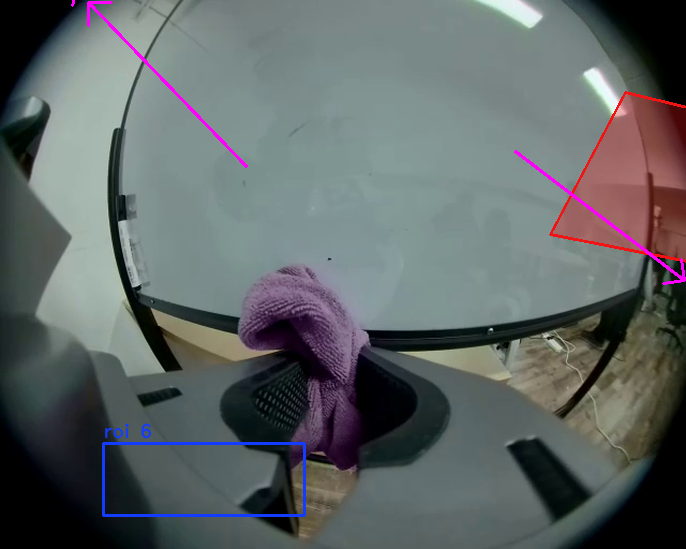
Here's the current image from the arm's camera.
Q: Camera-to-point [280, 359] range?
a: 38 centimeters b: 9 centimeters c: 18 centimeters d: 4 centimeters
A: b
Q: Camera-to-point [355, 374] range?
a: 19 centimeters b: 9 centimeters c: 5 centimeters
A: b
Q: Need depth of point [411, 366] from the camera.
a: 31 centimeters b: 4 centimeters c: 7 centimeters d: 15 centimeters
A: c
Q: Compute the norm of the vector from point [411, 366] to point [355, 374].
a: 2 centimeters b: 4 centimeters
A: b
